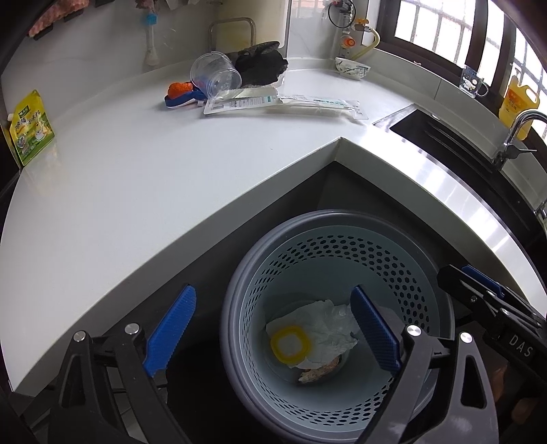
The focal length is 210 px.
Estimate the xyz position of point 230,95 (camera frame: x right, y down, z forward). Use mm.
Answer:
(-60, -187, 246)

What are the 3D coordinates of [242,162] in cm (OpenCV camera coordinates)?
(-2.8, -6.0, 18.1)

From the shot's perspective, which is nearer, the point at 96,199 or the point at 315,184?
the point at 96,199

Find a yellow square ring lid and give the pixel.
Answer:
(289, 347)

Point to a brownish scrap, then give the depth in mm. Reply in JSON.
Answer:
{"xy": [318, 371], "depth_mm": 326}

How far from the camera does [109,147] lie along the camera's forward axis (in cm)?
20.1

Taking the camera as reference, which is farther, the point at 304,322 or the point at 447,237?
the point at 304,322

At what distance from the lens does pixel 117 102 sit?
1.101ft

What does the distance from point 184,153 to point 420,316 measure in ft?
1.152

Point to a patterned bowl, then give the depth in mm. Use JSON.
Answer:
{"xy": [352, 68], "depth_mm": 464}

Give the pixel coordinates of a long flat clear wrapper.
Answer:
(280, 104)

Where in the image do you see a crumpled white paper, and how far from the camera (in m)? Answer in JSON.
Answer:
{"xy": [328, 318], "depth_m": 0.395}

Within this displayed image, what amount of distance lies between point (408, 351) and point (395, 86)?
805 mm

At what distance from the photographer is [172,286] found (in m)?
0.165

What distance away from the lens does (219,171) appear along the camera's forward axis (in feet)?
0.562

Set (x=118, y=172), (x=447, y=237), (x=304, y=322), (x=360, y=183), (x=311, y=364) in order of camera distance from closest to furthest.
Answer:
(x=118, y=172) → (x=447, y=237) → (x=360, y=183) → (x=311, y=364) → (x=304, y=322)

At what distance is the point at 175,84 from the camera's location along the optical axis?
0.860 feet

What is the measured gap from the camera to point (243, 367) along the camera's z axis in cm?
14.3

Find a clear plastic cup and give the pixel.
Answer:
(215, 73)

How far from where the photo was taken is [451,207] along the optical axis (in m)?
0.173

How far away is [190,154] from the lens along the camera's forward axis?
0.186 meters

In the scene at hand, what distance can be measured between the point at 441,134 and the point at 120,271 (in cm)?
60.1

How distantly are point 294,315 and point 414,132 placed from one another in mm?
431
